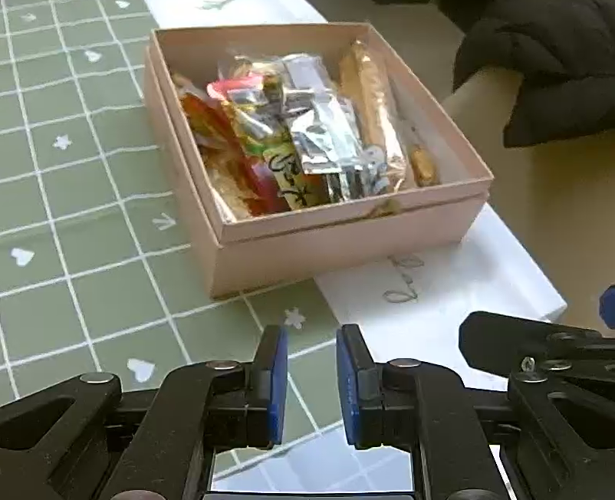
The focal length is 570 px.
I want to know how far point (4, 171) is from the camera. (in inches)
14.7 inches
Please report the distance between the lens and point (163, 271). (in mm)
357 millimeters
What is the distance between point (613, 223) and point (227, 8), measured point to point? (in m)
0.526 meters
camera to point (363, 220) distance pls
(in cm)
35.3 centimeters
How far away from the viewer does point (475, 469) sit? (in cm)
7.0 centimeters
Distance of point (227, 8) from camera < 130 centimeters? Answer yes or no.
yes
